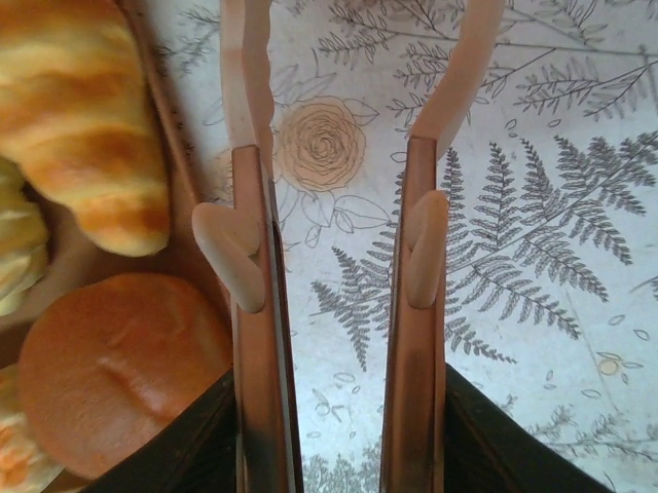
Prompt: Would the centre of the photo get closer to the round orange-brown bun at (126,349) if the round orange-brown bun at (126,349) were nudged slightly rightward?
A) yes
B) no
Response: A

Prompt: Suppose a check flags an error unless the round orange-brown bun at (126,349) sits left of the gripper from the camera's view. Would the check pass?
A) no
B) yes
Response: B

